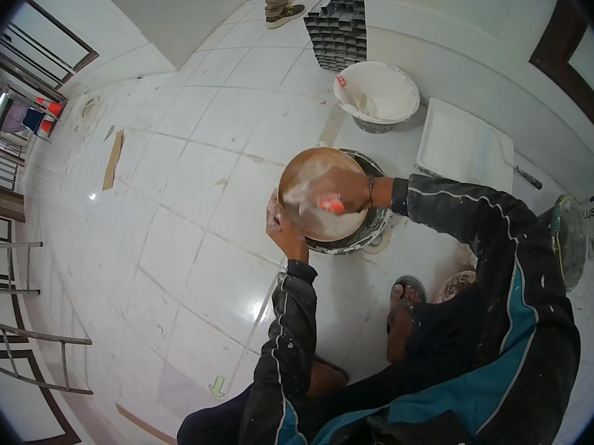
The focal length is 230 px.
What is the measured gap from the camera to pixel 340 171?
37.6cm

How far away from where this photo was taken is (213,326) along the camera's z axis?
0.692m

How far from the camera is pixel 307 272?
1.447ft

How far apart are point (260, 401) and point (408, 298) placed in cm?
46.8

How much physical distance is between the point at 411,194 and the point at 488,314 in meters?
0.210

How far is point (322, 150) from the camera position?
1.640 feet

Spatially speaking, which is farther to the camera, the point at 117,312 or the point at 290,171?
the point at 117,312

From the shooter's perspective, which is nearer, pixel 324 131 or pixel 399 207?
pixel 399 207

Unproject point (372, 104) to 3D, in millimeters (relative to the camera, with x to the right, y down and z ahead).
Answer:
(253, -398, 671)

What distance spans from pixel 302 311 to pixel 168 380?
31.49 inches

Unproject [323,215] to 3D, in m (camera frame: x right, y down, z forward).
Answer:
(0.061, -0.017, 0.527)

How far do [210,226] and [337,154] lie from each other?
19.64 inches

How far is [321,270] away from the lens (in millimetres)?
662

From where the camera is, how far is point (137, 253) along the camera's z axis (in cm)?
81.4

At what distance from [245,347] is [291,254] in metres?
0.440

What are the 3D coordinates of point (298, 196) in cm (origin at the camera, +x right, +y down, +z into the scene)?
(0.3, -4.8, 41.6)

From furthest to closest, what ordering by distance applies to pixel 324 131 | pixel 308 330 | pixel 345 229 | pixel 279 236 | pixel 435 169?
pixel 324 131 → pixel 435 169 → pixel 345 229 → pixel 279 236 → pixel 308 330

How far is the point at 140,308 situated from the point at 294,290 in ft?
2.584

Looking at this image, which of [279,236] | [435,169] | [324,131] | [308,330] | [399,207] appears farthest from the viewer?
[324,131]

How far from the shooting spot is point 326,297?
0.650 m

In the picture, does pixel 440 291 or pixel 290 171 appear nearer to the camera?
pixel 290 171

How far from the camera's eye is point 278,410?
250 mm

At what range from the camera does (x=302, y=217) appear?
532mm
